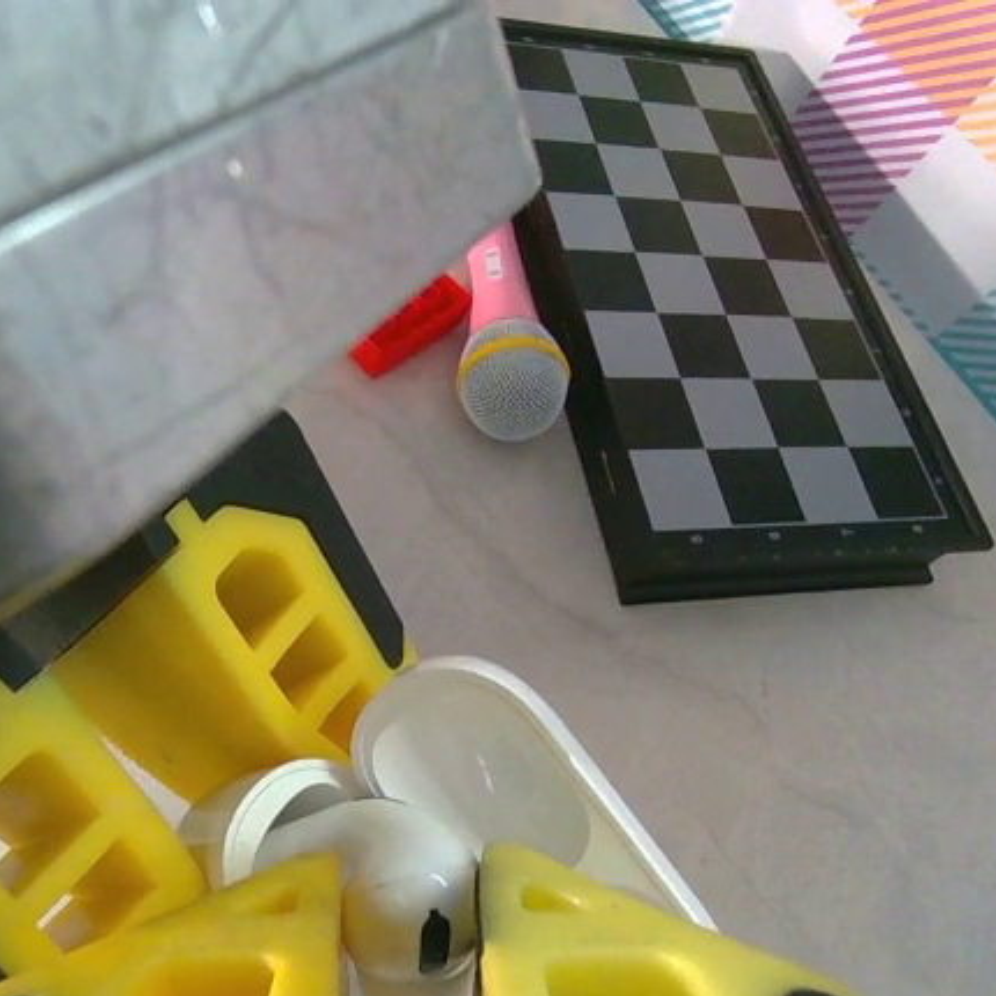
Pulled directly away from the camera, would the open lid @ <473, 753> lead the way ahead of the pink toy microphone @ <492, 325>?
No.

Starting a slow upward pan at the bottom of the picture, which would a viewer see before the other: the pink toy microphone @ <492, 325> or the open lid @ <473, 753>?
The open lid.

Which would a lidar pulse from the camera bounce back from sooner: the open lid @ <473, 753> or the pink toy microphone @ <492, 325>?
The open lid.

